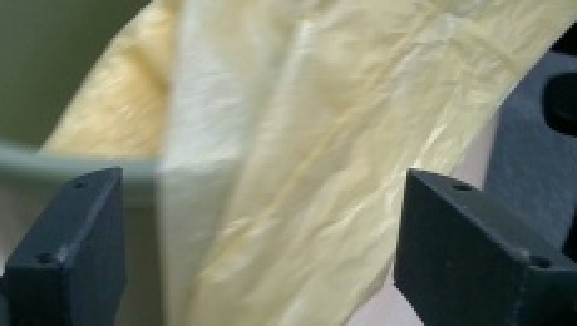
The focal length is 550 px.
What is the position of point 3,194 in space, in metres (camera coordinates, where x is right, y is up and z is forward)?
(-0.090, -0.010, 0.161)

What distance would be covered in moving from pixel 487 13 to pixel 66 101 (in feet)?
0.766

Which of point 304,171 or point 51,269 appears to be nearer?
point 51,269

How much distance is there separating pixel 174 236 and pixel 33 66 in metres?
0.187

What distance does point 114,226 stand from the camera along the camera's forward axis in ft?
0.299

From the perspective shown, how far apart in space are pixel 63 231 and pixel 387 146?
118 millimetres

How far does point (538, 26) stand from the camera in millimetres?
189

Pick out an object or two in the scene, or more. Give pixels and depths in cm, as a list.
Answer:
- bag (337,124): 17.1 cm

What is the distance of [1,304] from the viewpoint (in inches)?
2.48

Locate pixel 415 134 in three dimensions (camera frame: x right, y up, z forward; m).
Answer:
(0.039, 0.009, 0.177)

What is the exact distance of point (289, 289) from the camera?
157 millimetres

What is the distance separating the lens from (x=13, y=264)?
67mm

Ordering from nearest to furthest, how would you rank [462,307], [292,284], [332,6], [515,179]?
1. [462,307]
2. [292,284]
3. [332,6]
4. [515,179]

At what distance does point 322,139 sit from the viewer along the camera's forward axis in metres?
0.168

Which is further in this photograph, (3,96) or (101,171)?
(3,96)

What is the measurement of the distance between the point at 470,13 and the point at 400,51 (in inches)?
1.05

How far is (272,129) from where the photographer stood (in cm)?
16.4

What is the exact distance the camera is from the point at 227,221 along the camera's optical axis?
0.518 ft
